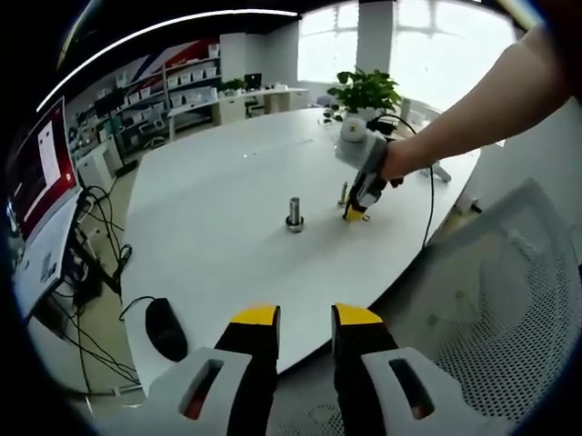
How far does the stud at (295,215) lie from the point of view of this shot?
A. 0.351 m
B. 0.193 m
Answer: A
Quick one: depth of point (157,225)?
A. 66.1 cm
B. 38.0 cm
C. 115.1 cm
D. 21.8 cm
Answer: B
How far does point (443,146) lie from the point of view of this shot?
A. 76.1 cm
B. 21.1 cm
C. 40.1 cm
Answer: B
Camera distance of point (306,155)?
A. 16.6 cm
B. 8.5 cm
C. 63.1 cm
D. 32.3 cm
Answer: C
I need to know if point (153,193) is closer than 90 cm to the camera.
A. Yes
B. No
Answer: A
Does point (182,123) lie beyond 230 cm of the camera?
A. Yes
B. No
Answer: A
